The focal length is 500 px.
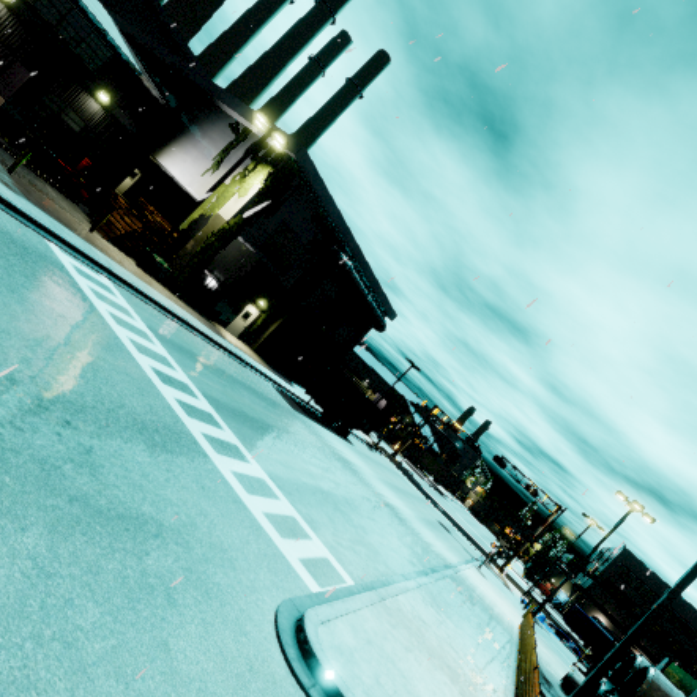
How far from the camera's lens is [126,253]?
26.8 m

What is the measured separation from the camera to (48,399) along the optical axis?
8331 mm

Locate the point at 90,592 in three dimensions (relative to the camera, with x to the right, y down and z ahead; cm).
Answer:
(-286, 271, 551)

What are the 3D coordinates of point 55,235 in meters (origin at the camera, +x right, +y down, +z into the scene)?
(-10.07, -3.83, 17.69)

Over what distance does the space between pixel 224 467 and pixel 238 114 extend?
79.4 ft

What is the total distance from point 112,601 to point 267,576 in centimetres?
397

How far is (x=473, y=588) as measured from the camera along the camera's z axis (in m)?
26.1

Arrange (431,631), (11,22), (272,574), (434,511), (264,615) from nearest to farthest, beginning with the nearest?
1. (264,615)
2. (272,574)
3. (431,631)
4. (11,22)
5. (434,511)

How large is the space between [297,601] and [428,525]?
94.2 ft

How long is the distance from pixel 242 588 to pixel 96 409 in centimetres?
429

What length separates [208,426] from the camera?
14069 mm

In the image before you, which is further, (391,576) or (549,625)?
(549,625)

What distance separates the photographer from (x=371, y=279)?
39.9 metres

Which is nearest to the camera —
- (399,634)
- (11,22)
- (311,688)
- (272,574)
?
(311,688)

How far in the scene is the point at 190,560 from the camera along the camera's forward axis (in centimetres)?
761

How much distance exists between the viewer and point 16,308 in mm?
10435

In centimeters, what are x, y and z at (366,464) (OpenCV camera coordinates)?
(135, 870, 3711)

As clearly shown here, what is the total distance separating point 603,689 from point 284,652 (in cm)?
1825

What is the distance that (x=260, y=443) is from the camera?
17100 mm

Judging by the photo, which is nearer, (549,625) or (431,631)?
(431,631)

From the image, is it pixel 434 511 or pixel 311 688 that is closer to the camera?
pixel 311 688

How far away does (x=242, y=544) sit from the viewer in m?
9.47

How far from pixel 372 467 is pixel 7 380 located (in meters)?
32.9
